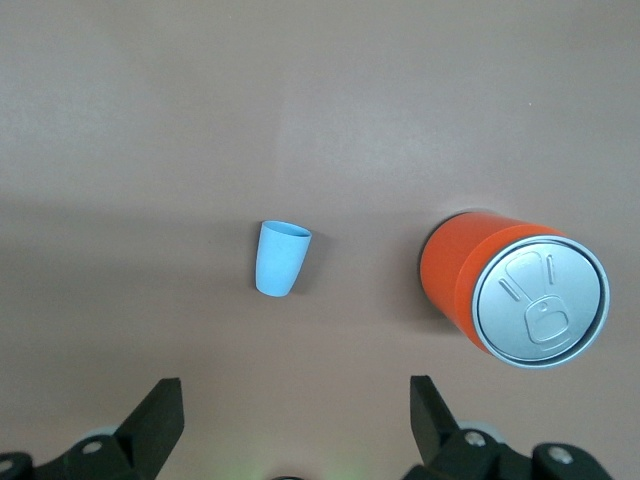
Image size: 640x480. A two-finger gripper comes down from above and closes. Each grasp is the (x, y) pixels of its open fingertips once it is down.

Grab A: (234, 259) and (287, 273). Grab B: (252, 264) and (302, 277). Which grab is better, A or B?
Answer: B

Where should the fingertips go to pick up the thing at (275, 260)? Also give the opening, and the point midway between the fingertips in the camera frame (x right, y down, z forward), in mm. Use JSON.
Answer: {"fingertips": [[251, 256], [307, 267]], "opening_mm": 90, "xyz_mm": [-68, 32, 615]}

